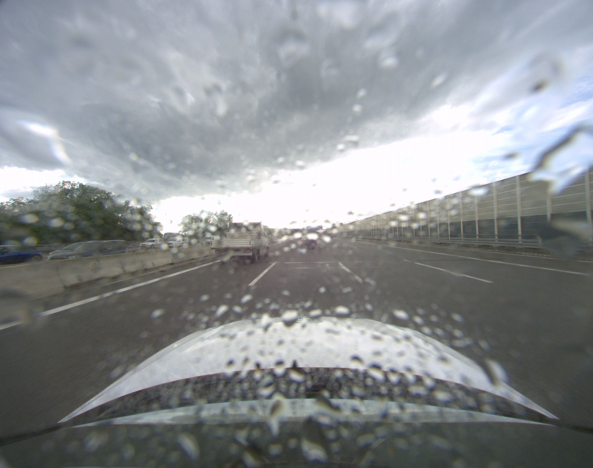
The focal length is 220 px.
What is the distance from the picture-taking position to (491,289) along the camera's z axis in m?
5.70

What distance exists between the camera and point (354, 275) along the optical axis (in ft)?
25.9

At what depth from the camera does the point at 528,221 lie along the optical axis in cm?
1591

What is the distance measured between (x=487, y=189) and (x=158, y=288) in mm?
24666

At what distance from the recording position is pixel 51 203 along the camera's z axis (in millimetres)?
54243

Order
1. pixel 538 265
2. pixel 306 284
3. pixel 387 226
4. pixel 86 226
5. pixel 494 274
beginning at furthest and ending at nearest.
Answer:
pixel 86 226 > pixel 387 226 > pixel 538 265 > pixel 494 274 > pixel 306 284

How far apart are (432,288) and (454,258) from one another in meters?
8.25

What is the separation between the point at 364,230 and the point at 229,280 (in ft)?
191

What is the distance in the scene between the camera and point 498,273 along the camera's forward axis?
7708 mm

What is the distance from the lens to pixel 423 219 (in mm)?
30196

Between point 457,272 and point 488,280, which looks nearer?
point 488,280

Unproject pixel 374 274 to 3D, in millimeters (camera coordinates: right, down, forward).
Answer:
(2696, 1510, 8119)

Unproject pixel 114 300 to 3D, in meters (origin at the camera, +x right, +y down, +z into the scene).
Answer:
(-4.65, 1.68, 5.56)

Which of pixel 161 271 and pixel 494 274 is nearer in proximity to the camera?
pixel 494 274

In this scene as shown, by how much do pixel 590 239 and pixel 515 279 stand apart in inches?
438

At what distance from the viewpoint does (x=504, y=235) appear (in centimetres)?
1789

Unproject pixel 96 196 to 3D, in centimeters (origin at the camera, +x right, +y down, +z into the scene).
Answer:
(-5685, -995, 6193)

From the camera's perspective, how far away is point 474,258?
39.6 ft

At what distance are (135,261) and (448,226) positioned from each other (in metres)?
28.2

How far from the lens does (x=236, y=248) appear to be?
30.7 ft

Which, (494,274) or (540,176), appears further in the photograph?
(540,176)

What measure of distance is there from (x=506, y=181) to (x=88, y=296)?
25.4 m

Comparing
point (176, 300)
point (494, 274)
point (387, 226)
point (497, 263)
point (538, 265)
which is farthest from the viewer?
point (387, 226)
